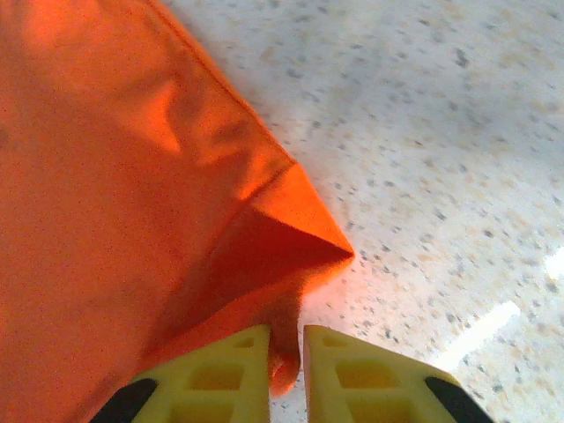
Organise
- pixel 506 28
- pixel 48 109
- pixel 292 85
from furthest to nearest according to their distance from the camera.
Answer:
pixel 48 109, pixel 292 85, pixel 506 28

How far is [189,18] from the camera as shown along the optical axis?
16.3 centimetres

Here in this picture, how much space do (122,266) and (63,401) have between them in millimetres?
122

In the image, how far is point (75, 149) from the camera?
0.642 feet

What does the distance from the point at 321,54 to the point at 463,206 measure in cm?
8.3

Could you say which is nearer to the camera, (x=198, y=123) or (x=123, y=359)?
(x=198, y=123)

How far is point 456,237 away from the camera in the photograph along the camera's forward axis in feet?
0.434

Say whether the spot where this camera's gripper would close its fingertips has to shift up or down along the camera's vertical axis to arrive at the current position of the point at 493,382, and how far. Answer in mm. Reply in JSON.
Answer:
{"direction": "down", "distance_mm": 32}

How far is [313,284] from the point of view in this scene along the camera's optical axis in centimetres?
15.9

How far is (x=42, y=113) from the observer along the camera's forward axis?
0.643ft

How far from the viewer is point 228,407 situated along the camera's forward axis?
0.056m

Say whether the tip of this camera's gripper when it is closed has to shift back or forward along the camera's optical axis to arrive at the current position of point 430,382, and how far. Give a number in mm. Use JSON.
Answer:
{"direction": "back", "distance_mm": 31}

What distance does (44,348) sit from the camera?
23.7cm

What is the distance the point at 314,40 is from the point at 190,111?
65mm

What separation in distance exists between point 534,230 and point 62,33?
0.772 ft

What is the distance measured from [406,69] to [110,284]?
0.197 meters

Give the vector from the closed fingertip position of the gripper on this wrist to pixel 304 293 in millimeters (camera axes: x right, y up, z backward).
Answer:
(9, -3, -70)

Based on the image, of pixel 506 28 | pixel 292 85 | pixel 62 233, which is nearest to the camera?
pixel 506 28

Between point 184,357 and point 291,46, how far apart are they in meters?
0.127

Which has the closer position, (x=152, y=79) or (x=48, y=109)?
(x=152, y=79)

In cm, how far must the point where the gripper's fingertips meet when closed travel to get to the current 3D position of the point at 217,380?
2.6

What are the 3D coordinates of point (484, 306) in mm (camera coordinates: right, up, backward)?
(78, -35, -133)

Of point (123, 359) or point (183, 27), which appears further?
point (123, 359)

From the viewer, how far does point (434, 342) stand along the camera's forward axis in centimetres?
14.4

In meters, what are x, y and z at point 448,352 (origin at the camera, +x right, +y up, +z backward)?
(0.069, -0.057, -0.142)

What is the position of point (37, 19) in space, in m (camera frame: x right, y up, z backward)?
(-0.131, 0.104, -0.182)

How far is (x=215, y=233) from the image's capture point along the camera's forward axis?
0.168 metres
